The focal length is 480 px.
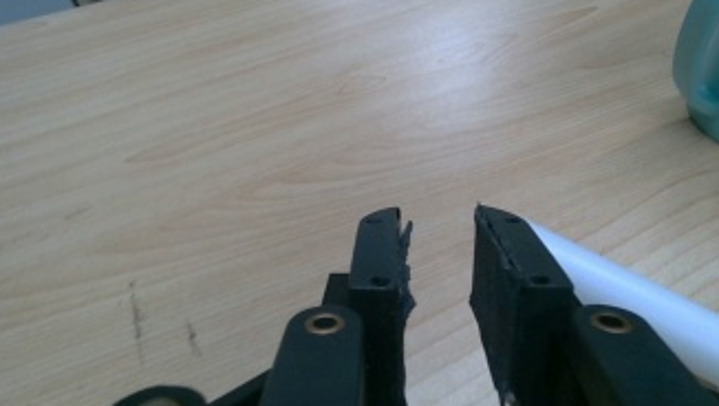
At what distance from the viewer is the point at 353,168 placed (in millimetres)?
255

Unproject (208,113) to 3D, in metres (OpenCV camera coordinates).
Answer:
(-0.088, -0.052, 0.290)

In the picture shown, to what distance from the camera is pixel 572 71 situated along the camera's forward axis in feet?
0.965

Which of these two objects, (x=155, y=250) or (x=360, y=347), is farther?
(x=155, y=250)

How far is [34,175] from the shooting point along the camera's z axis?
0.267 m

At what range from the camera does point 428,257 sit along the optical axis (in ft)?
0.714

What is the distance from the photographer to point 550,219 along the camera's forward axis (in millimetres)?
226

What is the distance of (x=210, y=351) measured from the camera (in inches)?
7.75

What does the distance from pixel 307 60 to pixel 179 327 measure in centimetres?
18.7

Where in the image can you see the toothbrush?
(669, 314)

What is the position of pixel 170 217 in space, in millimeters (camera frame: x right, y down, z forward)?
(-93, 7, 243)

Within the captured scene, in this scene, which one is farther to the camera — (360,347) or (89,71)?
(89,71)

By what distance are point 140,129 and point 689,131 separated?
0.311 m

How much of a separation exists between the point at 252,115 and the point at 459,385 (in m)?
0.189

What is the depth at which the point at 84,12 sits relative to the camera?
1.208 feet

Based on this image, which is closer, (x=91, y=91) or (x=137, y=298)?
(x=137, y=298)

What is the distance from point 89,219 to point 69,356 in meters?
0.072

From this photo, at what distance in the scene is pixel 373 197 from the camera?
0.794 ft
